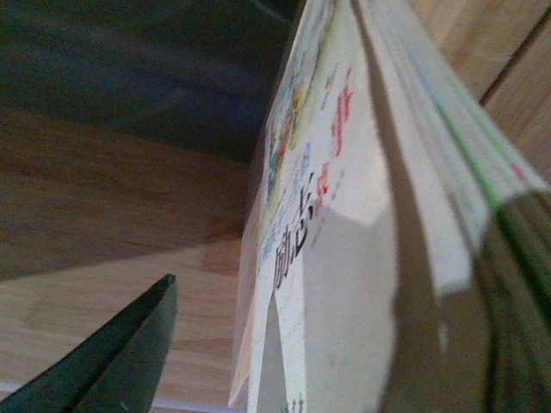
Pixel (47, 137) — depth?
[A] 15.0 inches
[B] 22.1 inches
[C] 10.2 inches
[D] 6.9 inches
A
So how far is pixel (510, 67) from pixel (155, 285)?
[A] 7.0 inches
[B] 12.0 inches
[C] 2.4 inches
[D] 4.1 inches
D
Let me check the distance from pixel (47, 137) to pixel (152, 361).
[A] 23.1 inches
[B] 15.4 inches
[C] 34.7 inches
B
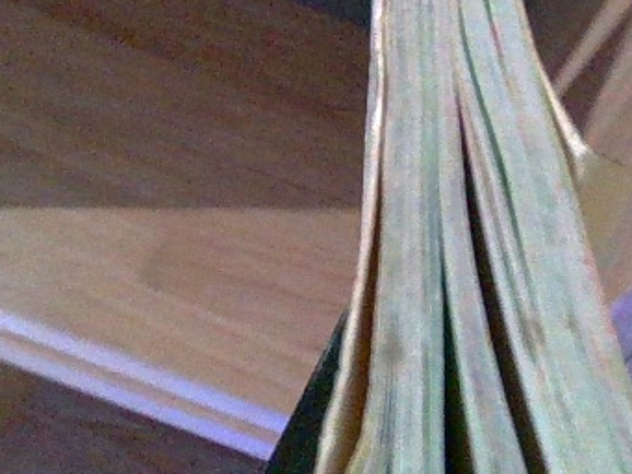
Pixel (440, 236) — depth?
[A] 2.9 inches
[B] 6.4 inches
A
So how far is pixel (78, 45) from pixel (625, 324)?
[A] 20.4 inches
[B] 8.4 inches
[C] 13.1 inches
C
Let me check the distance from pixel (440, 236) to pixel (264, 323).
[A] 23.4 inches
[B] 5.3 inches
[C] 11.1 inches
C
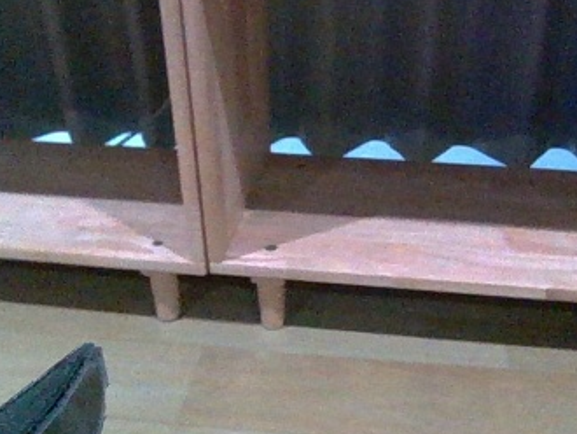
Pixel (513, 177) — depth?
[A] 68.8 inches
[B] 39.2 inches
B
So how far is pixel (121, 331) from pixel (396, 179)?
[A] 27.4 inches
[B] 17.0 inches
B
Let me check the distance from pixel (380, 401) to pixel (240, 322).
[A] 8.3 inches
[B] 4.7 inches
A
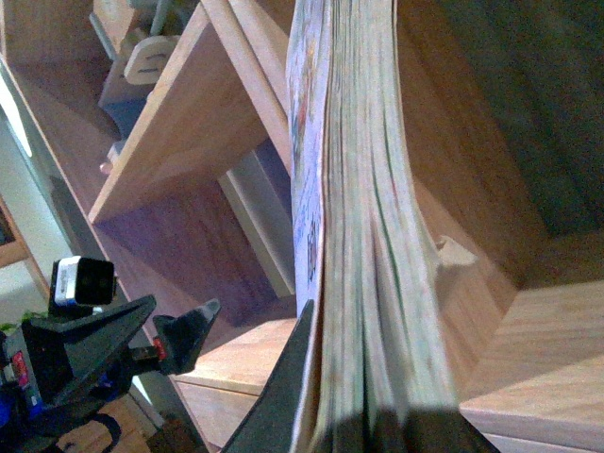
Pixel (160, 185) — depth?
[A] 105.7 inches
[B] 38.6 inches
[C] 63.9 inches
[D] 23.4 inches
D
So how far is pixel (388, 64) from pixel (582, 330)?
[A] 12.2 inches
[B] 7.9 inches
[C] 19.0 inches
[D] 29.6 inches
A
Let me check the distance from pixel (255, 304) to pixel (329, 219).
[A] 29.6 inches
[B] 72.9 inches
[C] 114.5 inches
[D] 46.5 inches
A
